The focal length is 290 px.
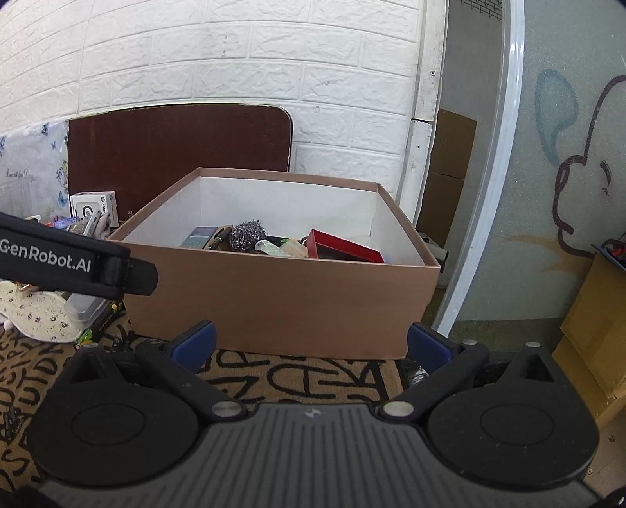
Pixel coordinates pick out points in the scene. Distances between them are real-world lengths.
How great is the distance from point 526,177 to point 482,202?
138 millimetres

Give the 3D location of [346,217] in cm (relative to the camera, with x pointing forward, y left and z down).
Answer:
(49.3, -5.3, -6.3)

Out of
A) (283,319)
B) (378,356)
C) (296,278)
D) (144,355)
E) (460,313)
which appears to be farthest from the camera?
(460,313)

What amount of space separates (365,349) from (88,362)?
0.256m

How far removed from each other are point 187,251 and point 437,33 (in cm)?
54.1

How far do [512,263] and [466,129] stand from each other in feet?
3.375

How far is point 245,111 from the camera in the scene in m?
0.429

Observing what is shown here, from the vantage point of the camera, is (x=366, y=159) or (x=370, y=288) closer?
(x=370, y=288)

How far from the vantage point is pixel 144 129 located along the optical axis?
434 millimetres

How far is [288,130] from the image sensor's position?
443 mm

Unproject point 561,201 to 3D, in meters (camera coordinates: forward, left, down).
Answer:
(0.520, -0.611, -0.132)

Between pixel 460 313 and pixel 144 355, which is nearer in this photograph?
pixel 144 355

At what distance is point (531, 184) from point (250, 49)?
2.094ft

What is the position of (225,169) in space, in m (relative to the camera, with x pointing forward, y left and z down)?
(0.449, 0.145, -0.141)

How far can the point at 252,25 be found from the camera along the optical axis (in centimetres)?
39.5

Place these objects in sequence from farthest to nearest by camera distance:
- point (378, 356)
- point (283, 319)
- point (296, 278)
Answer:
point (378, 356)
point (283, 319)
point (296, 278)

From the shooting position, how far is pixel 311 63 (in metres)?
0.434

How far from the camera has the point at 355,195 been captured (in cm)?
47.6

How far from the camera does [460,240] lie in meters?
1.561

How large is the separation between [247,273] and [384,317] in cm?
12.9

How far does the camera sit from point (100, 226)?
15.48 inches

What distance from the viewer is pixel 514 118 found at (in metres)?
0.427

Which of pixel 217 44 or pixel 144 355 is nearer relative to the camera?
pixel 144 355
